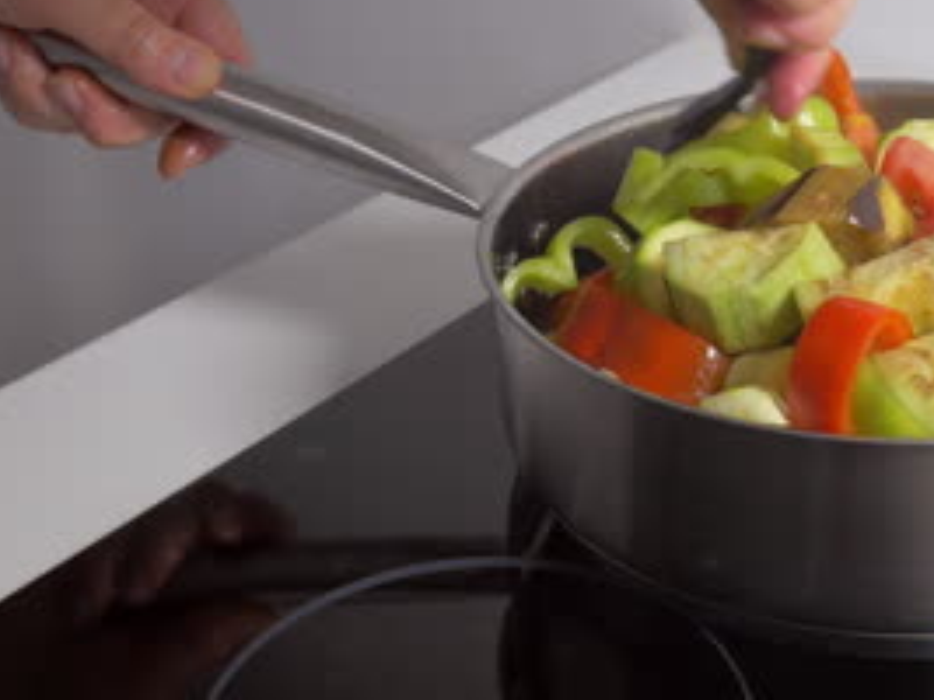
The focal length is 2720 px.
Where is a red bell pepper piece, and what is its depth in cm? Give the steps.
Position in the image: (638, 344)
Edge pixels: (561, 302), (718, 386)
Size in the image = √((718 - 561)² + (386 - 302)²) = 178 px
True size ≈ 5.3 cm
Depth = focal length × true size / size in the image = 2720 × 5.3 / 178 = 81.0 cm
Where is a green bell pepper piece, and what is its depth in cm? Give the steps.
Position in the image: (694, 183)
Edge pixels: (613, 201), (795, 169)
Size in the image = √((795 - 613)² + (201 - 169)²) = 185 px
True size ≈ 6.0 cm
Depth = focal length × true size / size in the image = 2720 × 6.0 / 185 = 88.2 cm
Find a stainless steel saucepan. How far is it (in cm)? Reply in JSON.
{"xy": [792, 484], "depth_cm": 73.8}
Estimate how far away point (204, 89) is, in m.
0.876
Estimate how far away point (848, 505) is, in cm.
73.8
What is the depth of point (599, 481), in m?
0.784
